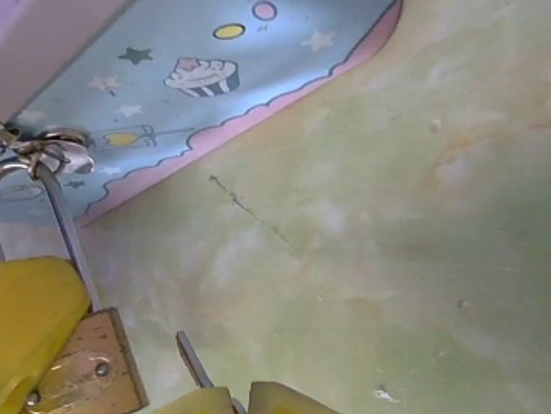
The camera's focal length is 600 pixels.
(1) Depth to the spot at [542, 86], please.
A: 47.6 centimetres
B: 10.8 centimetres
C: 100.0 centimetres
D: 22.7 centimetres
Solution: B
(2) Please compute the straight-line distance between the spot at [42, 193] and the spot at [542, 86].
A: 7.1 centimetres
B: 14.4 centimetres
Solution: B
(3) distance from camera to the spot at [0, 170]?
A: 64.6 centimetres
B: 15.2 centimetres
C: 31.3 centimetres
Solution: B
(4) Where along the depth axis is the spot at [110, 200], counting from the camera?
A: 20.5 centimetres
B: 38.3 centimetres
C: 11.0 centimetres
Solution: A
